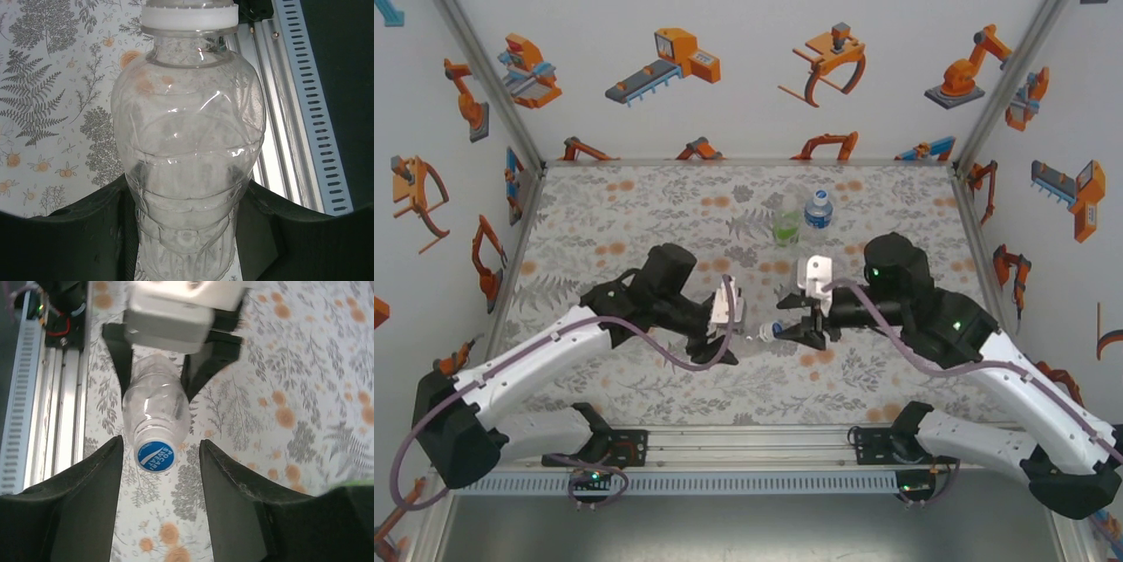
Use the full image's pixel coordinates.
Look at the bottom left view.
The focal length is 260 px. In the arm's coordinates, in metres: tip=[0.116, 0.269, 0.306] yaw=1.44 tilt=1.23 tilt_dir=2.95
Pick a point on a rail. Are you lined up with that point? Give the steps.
Rail: pixel (37, 419)
Spot straight below the gripper: (155, 451)
Offset right in the image: about -0.164 m
Offset up in the image: about 0.105 m
Image right, in the arm's axes = (cos(yaw), sin(yaw)) = (cos(1.44), sin(1.44)) = (0.130, 0.991)
Image up, in the arm's axes = (-sin(yaw), cos(yaw)) = (-0.991, 0.130)
Move = offset right * image right + offset up * image up = -0.164 * (0.130, 0.991) + 0.105 * (-0.991, 0.130) = (-0.125, -0.149) m
Target = tip + move = (0.116, 0.269) + (-0.125, -0.149) = (-0.009, 0.120) m
Length of the move = sqrt((-0.125)^2 + (-0.149)^2) = 0.194 m
Lined up (within 0.02 m)? 0.194 >= 0.02, so no
